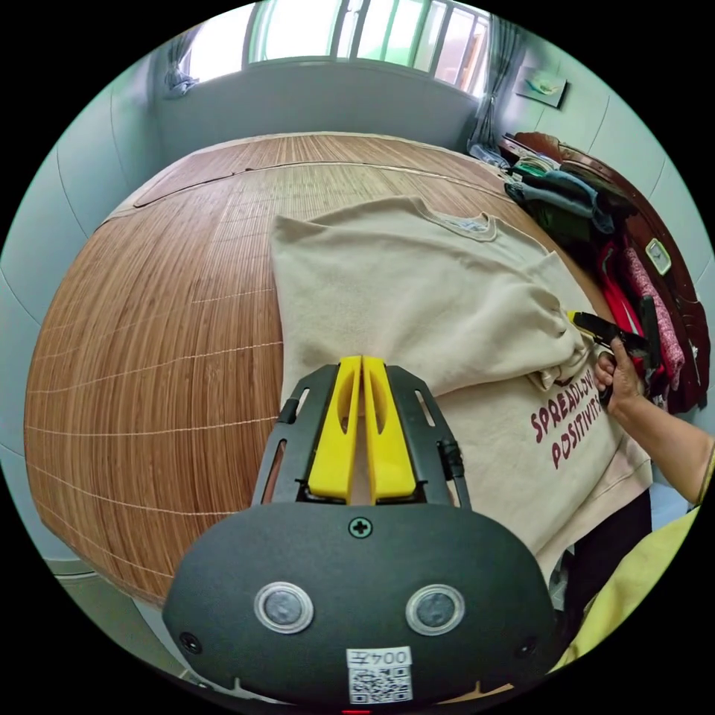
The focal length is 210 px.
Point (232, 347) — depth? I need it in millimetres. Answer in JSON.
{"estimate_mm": 177}
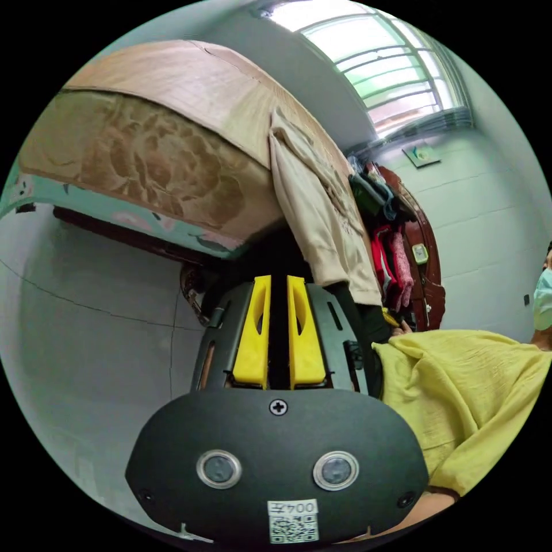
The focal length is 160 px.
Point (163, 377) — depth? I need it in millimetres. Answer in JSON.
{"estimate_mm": 475}
